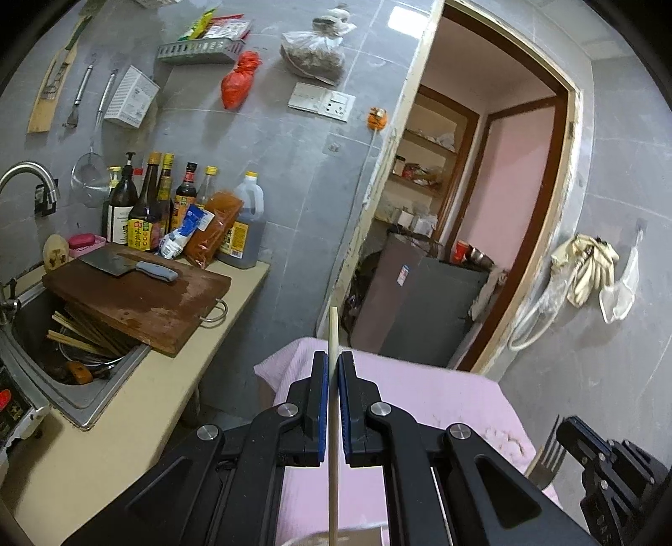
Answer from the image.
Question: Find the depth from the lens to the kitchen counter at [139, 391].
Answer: 9.2 inches

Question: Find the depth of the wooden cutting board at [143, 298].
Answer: 13.8 inches

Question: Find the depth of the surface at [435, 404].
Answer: 16.2 inches

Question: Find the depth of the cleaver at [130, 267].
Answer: 16.0 inches

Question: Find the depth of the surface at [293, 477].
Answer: 9.0 inches

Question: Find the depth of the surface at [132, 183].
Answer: 18.7 inches

